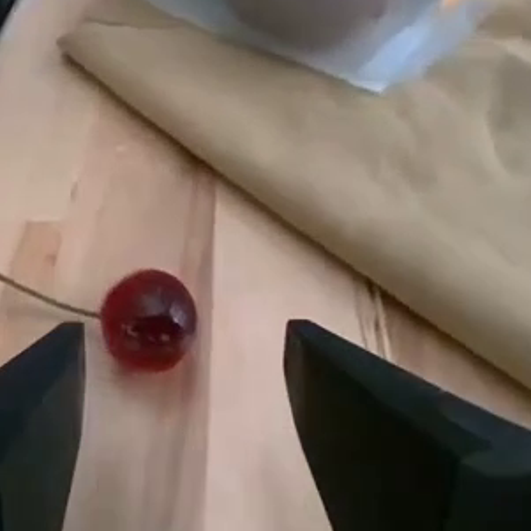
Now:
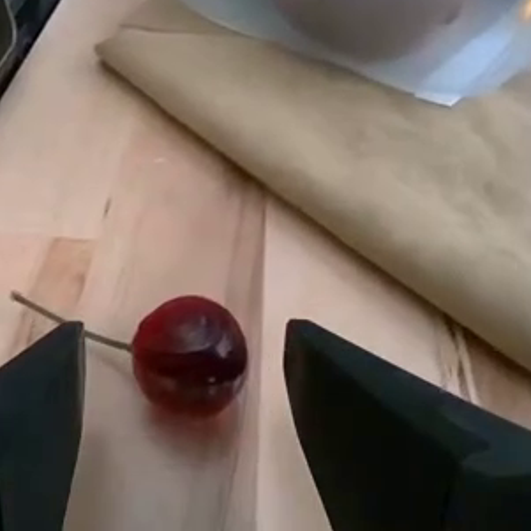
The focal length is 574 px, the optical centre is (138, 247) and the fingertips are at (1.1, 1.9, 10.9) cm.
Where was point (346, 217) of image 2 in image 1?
[285, 197]
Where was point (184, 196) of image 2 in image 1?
[142, 180]
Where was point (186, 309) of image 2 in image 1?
[145, 281]
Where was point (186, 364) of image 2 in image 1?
[145, 327]
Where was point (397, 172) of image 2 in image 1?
[331, 154]
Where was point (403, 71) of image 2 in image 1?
[339, 61]
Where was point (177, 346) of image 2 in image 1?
[138, 312]
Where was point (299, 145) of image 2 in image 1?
[245, 132]
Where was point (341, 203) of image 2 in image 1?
[281, 184]
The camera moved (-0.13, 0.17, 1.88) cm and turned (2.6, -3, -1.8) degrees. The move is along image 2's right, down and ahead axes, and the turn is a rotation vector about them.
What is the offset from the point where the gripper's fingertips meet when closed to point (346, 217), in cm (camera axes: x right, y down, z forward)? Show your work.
In image 1: (285, 197)
Lens distortion: small
With the camera's turn undone = (285, 197) rotated by (-2.6, 3, 1.8) degrees = (318, 228)
Disparity in x = 318 − 346 = -28 px
Pixels from centre = 318 − 138 = 180 px
Depth = (focal length × move right − pixels from centre × move ahead) ÷ disparity = (574 × (-0.13) − 180 × 1.88) ÷ (-28) = (-74.62 − 338.4) ÷ (-28) = -413.02 ÷ (-28) = 14.8 cm
Right of the camera = (x − centre x) × depth ÷ focal length = (346 − 138) × 14.8 ÷ 574 = 5.4 cm
Down from the camera = (y − centre y) × depth ÷ focal length = (217 − 247) × 14.8 ÷ 574 = -0.8 cm
Offset = (right, down, depth) − fingertips = (5.4, -0.8, 14.8) − (1.1, 1.9, 10.9) = (4.3, -2.7, 3.9) cm
If I closed now, would that point be between the fingertips? no
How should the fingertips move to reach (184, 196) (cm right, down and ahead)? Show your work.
In image 1: (142, 180)
Lens distortion: small
With the camera's turn undone = (142, 180) rotated by (-2.6, 3, 1.8) degrees = (174, 207)
Disparity in y = 207 − 196 = 11 px
Pixels from centre = 207 − 247 = -40 px
Depth = (focal length × move down − pixels from centre × move ahead) ÷ disparity = (574 × 0.17 − (-40) × 1.88) ÷ 11 = (97.58 − (-75.2)) ÷ 11 = 172.78 ÷ 11 = 15.7 cm
Right of the camera = (x − centre x) × depth ÷ focal length = (184 − 138) × 15.7 ÷ 574 = 1.3 cm
Down from the camera = (y − centre y) × depth ÷ focal length = (196 − 247) × 15.7 ÷ 574 = -1.4 cm
Offset = (right, down, depth) − fingertips = (1.3, -1.4, 15.7) − (1.1, 1.9, 10.9) = (0.2, -3.3, 4.8) cm
If I closed now, would that point be between the fingertips? no
